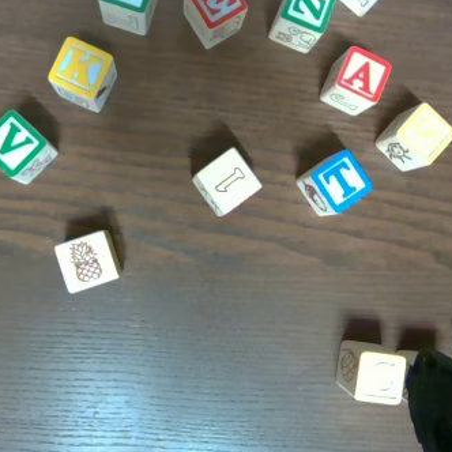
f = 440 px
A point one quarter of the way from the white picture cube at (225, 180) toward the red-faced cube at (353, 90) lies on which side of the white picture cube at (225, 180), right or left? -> Right
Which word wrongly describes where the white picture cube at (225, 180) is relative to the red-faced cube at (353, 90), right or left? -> Right
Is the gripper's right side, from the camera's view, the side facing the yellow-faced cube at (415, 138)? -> Yes
